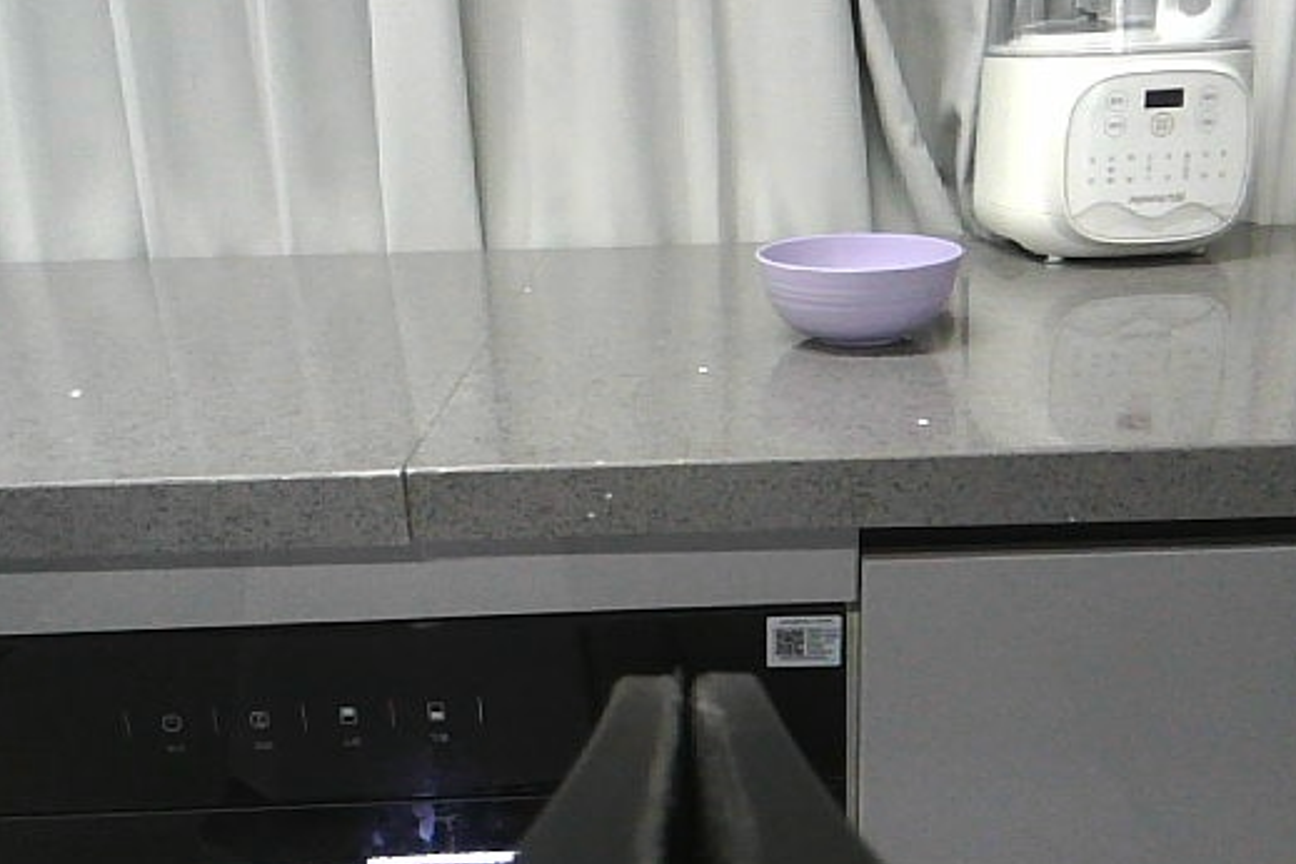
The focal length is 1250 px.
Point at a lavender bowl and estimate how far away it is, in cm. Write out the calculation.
Location: (855, 290)
Edge pixels: (767, 289), (952, 289)
Size in the image = 952 − 767 = 185 px
Real size ≈ 11.6 cm
Distance from the camera = focal length × real size / size in the image = 1250 × 11.6 / 185 = 78.4 cm
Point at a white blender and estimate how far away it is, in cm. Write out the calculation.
Location: (1117, 71)
Edge pixels: (982, 78), (1249, 78)
Size in the image = 1249 − 982 = 267 px
Real size ≈ 21.0 cm
Distance from the camera = focal length × real size / size in the image = 1250 × 21.0 / 267 = 98.3 cm
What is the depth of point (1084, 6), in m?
1.129
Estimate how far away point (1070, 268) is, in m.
1.042
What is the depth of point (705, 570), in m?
0.653
